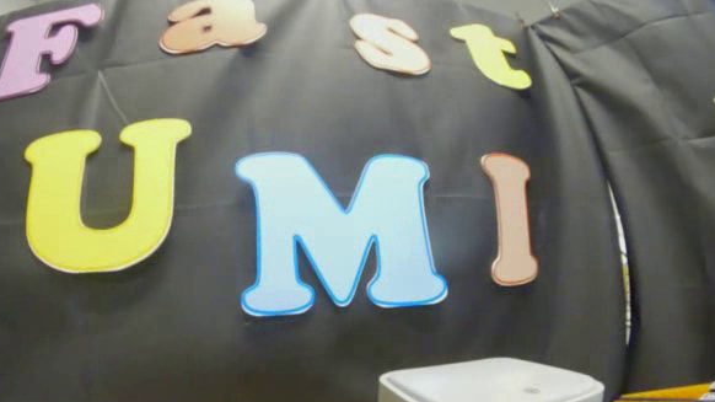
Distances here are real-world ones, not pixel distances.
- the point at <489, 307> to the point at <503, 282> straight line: 0.05 m.
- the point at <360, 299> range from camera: 0.50 m.
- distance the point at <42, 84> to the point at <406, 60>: 0.59 m.
